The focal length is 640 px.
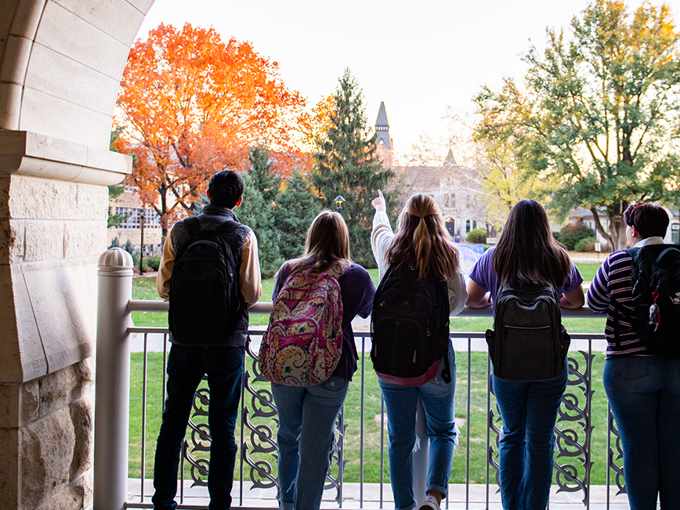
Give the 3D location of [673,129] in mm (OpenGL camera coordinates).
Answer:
(9962, 3759, -18068)

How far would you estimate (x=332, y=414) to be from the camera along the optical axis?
264 cm

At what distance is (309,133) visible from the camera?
19.4m

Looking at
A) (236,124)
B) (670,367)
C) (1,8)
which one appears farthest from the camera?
(236,124)

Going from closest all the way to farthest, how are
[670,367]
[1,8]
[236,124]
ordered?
[670,367] → [1,8] → [236,124]

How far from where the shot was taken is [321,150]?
1967 centimetres

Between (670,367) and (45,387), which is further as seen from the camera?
(45,387)

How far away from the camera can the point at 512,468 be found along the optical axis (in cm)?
256

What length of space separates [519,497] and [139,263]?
16950 millimetres

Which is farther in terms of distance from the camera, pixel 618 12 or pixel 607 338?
pixel 618 12

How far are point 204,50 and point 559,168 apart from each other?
35.2 ft

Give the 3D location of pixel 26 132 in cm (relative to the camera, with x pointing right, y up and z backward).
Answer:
(-121, 48, -268)

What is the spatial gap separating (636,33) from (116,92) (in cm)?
1860

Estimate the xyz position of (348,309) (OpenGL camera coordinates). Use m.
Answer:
(0.04, -0.23, -2.70)

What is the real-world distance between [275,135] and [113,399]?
1547 cm

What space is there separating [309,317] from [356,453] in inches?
122

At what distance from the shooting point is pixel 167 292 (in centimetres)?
296

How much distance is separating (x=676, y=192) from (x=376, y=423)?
15977mm

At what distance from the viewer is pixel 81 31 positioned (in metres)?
3.02

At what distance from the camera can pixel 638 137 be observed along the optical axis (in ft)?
61.1

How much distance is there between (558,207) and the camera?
63.8 feet

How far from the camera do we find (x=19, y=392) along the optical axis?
275cm

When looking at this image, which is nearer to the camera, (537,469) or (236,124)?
(537,469)
